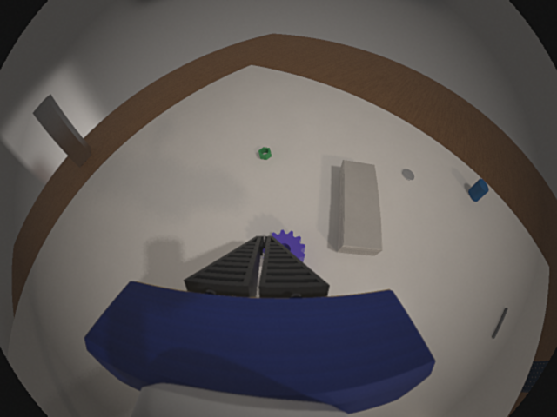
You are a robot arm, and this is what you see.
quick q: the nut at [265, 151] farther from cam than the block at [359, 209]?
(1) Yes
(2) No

(1) Yes

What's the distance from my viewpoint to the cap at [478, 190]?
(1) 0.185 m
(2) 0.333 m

(1) 0.185 m

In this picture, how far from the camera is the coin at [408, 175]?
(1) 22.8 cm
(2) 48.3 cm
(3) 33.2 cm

(1) 22.8 cm

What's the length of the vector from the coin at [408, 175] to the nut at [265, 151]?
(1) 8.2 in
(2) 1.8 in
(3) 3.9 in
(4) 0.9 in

(1) 8.2 in

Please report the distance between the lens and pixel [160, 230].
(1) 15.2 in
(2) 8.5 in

(2) 8.5 in

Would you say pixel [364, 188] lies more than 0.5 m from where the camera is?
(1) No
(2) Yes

(1) No

